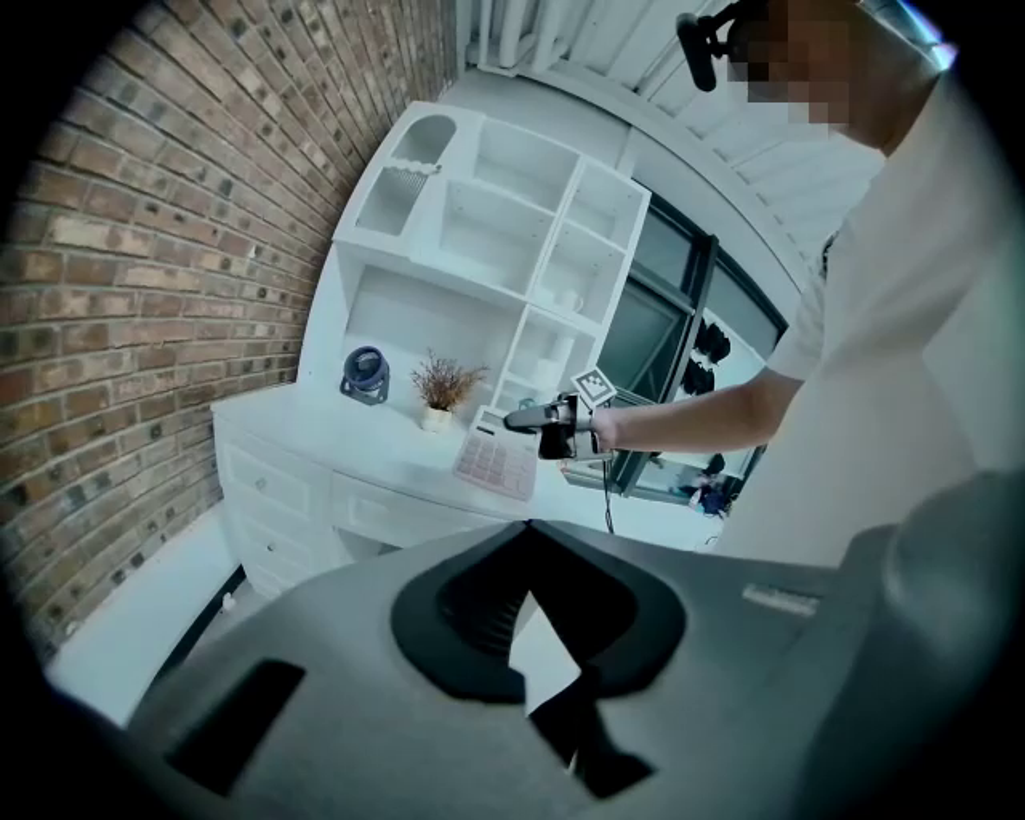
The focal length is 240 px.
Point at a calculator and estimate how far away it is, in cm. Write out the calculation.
Position in the image: (497, 458)
Endpoints: (466, 439), (535, 469)
Span in the image = sqrt((535 - 466)**2 + (469 - 439)**2) = 75 px
Actual span ~ 11.6 cm
Distance from the camera = focal length * actual span / span in the image = 240 * 11.6 / 75 = 37.1 cm
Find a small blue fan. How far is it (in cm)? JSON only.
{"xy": [364, 373], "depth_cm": 75.6}
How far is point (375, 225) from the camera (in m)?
0.698
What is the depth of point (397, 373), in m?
0.997
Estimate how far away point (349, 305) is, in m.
0.844
